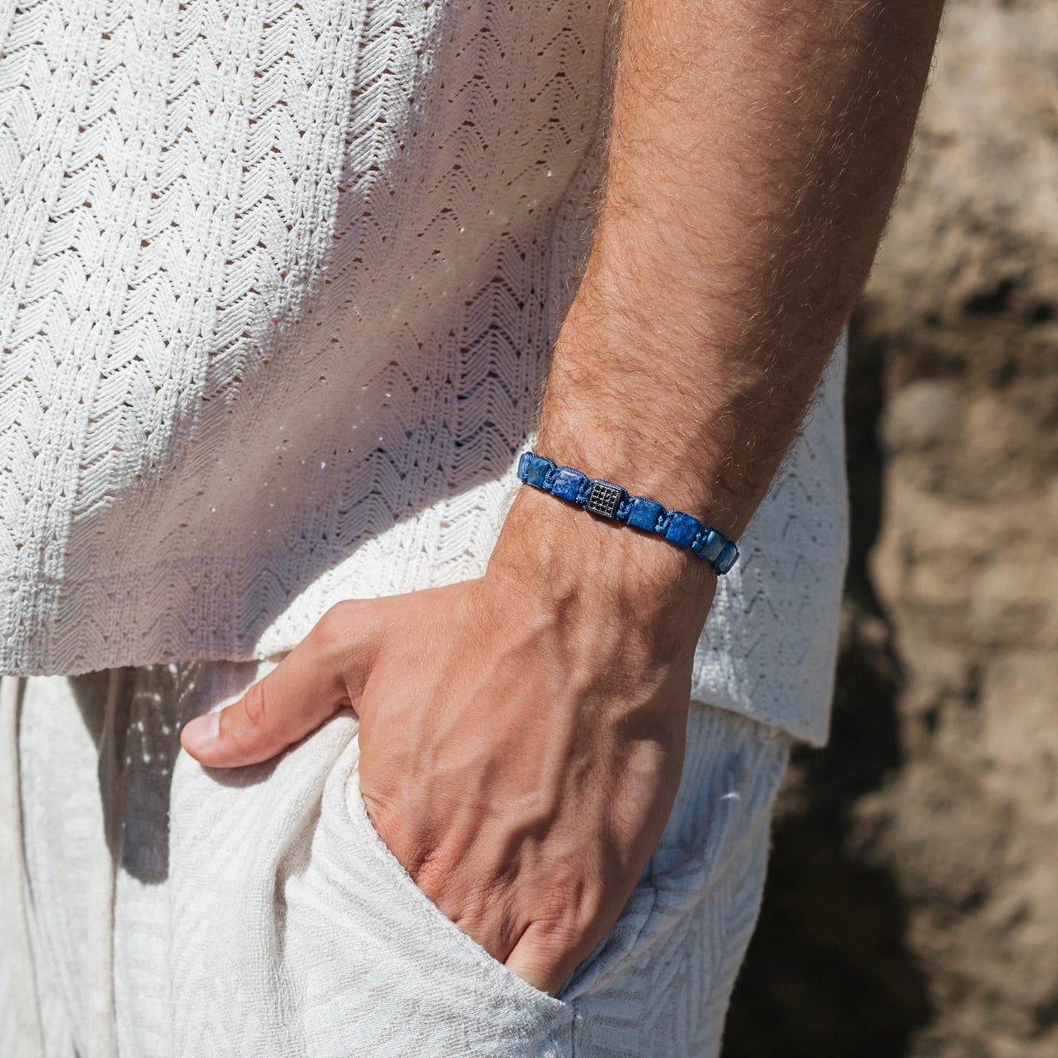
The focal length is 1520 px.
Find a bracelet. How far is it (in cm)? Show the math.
Pixel: (626, 509)
Endpoints: (518, 461), (736, 556)
Size in the image = √((736 - 518)² + (556 - 461)²) = 238 px
Actual size ≈ 6.6 cm
Depth = focal length × actual size / size in the image = 1520 × 6.6 / 238 = 42.2 cm
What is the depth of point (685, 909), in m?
0.448
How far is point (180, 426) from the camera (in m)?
0.435
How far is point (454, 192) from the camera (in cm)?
45.1
